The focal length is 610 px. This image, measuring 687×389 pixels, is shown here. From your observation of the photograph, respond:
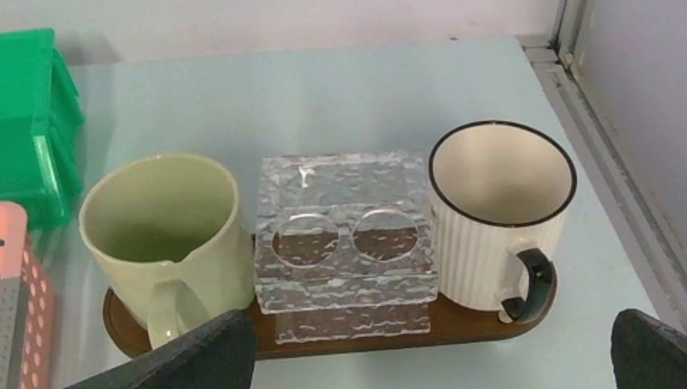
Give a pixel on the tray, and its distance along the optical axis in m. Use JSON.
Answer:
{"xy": [480, 323], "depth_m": 0.388}

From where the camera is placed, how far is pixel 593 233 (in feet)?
1.553

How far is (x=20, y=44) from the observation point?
0.559m

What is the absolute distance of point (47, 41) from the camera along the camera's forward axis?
1.789 ft

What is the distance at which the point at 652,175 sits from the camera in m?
0.543

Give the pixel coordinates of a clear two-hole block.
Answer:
[344,258]

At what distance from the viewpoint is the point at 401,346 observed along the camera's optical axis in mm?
389

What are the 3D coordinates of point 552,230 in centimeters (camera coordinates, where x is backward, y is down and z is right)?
(-32.7, 2.0, 11.7)

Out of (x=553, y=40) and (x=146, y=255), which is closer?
(x=146, y=255)

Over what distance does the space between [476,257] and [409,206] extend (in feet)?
0.161

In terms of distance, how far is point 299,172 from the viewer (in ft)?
1.246

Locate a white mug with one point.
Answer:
(501, 214)

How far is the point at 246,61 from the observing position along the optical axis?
0.658 m

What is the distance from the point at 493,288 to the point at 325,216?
11.0cm

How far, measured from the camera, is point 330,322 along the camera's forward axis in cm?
38.4

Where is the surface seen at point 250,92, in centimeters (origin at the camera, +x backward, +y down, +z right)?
(-62.0, -9.8, -8.7)

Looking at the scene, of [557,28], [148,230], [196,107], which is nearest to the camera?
[148,230]

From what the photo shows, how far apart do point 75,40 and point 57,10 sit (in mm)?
33

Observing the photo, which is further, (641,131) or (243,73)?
(243,73)

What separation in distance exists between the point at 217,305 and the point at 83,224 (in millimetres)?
84

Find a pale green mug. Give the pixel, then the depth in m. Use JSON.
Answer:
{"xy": [168, 227], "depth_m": 0.409}
